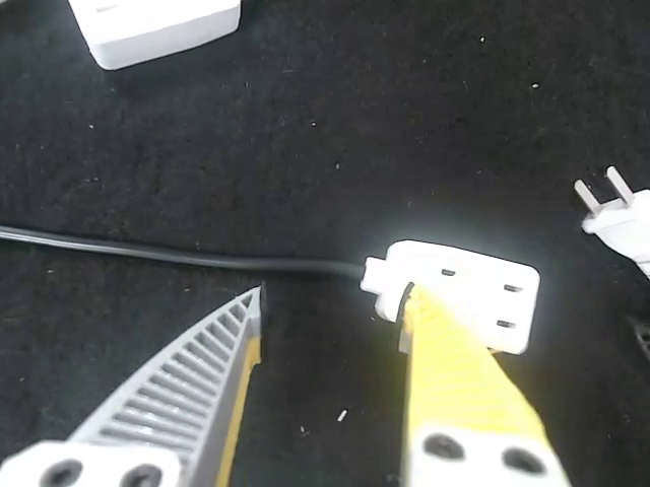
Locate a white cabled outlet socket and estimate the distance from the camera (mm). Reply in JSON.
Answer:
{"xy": [462, 295], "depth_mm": 152}

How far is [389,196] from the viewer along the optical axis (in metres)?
0.173

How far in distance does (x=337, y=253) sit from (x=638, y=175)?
134mm

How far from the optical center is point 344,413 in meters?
0.161

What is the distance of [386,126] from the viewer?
0.579 feet

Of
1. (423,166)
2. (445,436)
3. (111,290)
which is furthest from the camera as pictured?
(423,166)

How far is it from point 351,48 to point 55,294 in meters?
0.137

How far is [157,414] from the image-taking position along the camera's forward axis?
0.273 ft

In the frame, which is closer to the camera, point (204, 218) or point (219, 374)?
point (219, 374)

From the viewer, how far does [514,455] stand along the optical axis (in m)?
0.074

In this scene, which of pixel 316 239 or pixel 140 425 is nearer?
pixel 140 425

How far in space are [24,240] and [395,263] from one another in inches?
4.75

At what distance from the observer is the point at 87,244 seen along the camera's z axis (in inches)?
5.97

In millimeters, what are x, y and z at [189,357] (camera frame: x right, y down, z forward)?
(-26, 25, 97)

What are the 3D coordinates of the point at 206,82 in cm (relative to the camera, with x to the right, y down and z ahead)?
(-3.8, -5.5, 16.6)

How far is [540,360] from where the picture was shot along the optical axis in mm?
177

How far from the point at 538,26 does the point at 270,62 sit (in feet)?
0.377

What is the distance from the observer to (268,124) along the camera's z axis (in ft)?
0.551
